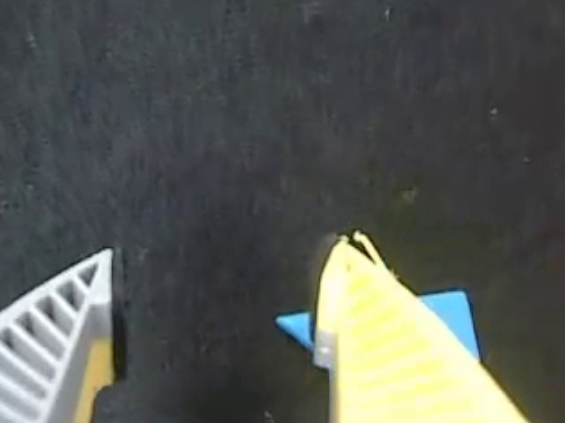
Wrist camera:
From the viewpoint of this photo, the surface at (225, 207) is 6.2 in away.
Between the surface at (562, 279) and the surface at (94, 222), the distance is 3.5 in.
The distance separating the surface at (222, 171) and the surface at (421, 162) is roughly 1.5 in.
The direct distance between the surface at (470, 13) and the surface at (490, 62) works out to 0.4 in.
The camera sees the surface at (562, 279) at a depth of 6.5 in.
